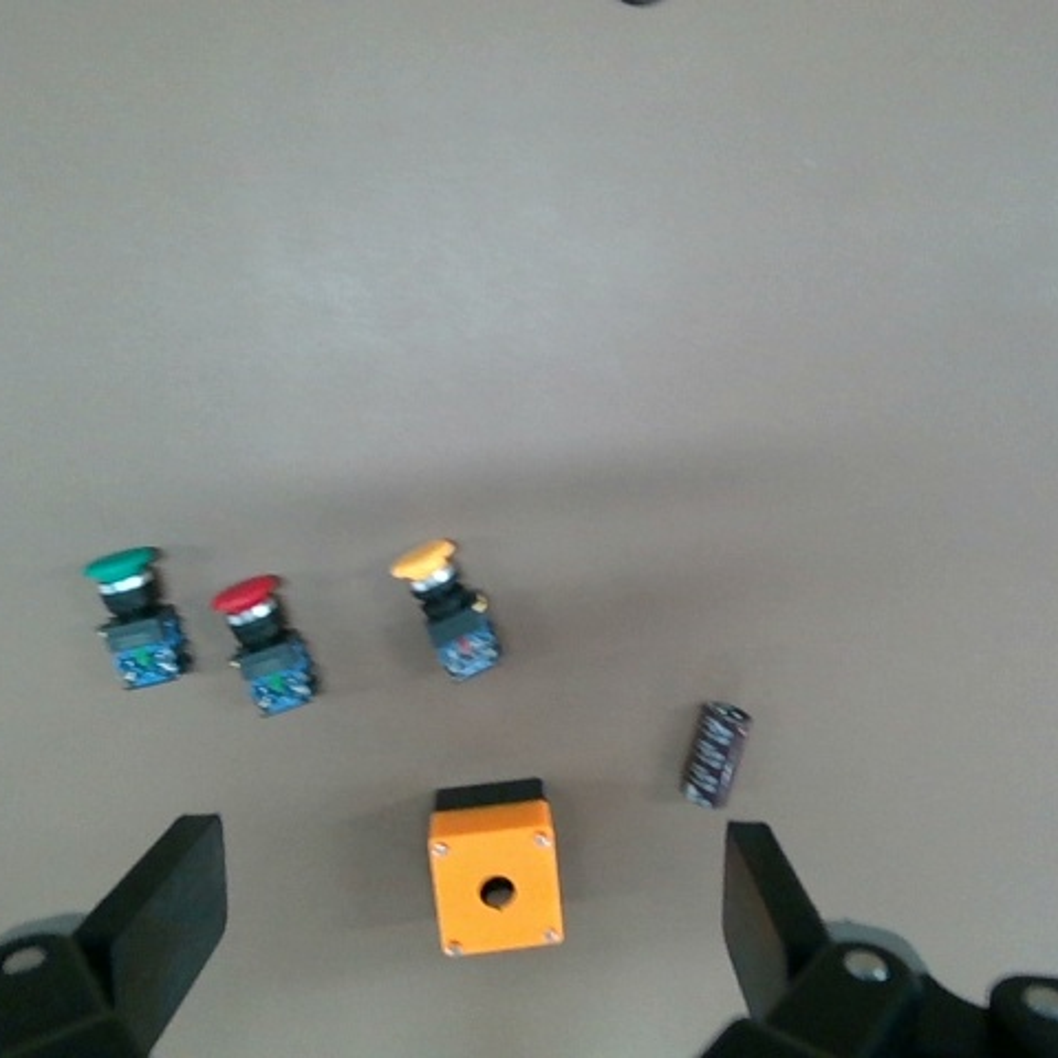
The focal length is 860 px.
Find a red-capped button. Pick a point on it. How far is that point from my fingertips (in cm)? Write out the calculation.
Where the fingertips would meet: pixel (482, 842), depth ≈ 16.4 cm
Red-capped button: pixel (241, 596), depth ≈ 49.6 cm
Forward = object depth − fingertip depth = 49.6 − 16.4 = 33.2 cm
Right of the fingertips ≈ -16.2 cm
Down from the fingertips ≈ -2.3 cm
Total distance = √(forward² + right² + down²) = √(33.2² + (-16.2)² + (-2.3)²) = 37.0 cm
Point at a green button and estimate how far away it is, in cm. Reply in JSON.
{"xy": [115, 567], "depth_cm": 48.4}
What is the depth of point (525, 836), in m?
0.497
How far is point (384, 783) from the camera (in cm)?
55.0
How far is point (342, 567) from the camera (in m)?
0.521
